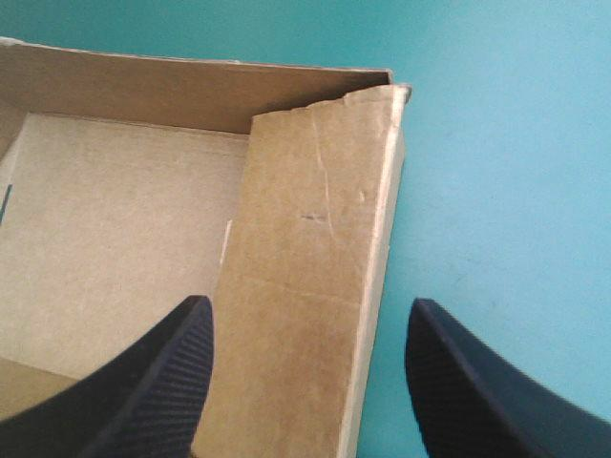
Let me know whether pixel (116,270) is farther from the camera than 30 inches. No.
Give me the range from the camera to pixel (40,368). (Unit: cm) 31.1 centimetres.
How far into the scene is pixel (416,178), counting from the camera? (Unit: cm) 28.6 centimetres.
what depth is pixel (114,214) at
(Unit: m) 0.321 metres.
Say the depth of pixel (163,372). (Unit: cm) 8.5 centimetres.
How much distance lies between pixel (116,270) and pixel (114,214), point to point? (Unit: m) 0.038 metres.
